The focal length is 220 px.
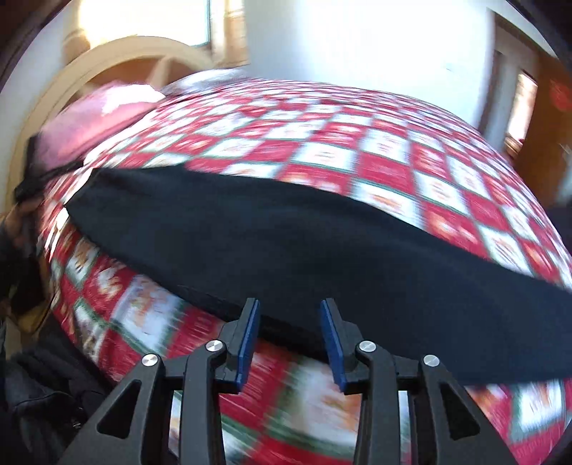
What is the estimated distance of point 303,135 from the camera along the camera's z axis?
395 mm

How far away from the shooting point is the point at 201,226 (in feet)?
0.672

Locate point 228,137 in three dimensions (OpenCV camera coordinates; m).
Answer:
(-0.122, -0.225, 0.402)

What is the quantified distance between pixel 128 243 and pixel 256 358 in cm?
18.5

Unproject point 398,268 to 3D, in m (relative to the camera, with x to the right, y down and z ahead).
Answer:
(0.090, 0.018, 0.163)

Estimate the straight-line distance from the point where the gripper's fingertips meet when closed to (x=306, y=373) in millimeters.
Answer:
50

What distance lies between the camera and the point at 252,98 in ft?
2.090

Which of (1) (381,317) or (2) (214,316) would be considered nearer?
(1) (381,317)

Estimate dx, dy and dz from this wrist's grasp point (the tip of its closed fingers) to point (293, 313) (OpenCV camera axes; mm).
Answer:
(3, 10, 19)

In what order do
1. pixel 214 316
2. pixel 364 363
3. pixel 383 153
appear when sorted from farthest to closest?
pixel 383 153, pixel 214 316, pixel 364 363

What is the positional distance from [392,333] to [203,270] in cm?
15.5

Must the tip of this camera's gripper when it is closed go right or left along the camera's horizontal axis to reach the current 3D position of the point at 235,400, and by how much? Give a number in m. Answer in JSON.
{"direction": "left", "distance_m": 0.037}

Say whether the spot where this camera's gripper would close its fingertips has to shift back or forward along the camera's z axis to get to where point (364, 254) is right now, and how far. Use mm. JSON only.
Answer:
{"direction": "forward", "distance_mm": 47}

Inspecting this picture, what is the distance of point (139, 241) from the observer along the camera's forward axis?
0.650ft

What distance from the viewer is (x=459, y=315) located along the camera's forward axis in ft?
0.420

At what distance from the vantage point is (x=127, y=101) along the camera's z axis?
0.574 meters

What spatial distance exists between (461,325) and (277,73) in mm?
2581

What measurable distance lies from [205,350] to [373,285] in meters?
0.129

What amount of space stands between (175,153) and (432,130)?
70.0cm

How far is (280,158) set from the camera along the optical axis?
0.318 metres

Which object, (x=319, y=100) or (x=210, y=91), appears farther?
(x=210, y=91)

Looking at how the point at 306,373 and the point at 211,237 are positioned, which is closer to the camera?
the point at 306,373

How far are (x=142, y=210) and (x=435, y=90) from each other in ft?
8.103

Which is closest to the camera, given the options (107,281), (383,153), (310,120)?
(107,281)

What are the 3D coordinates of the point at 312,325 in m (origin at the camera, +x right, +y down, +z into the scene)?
(0.017, 0.053, 0.142)

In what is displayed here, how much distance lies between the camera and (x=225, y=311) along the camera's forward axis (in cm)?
15.8

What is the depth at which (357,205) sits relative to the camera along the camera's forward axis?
217 millimetres
